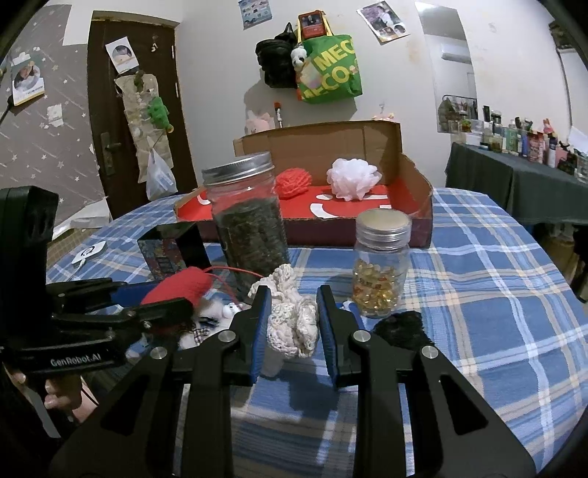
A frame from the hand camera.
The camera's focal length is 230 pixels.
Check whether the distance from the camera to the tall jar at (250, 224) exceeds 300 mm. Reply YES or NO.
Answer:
NO
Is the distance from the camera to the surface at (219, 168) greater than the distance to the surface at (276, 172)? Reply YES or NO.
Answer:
NO
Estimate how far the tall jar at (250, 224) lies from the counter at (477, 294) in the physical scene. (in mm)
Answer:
It's about 210 mm.
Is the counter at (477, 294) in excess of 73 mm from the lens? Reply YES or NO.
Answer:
YES
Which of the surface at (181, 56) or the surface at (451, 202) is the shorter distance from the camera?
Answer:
The surface at (451, 202) sits closer.
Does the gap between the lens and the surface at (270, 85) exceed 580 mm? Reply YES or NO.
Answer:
YES
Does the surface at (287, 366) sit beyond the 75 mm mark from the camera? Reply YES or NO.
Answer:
YES
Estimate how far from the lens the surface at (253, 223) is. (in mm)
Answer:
I'd say 168 mm.
